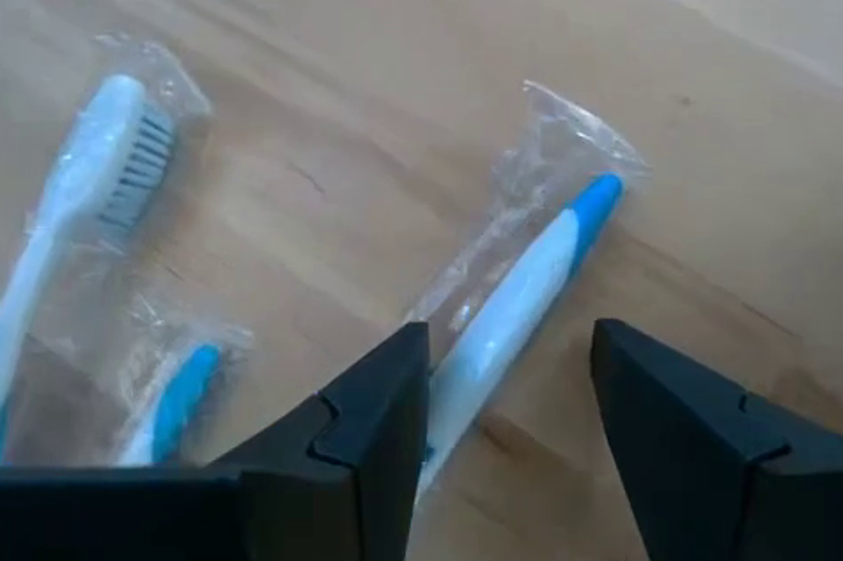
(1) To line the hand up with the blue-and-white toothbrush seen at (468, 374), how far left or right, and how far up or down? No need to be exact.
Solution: 1 cm left and 0 cm down, roughly.
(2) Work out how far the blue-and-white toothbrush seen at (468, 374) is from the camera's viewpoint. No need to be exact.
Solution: I'd estimate 11 cm.
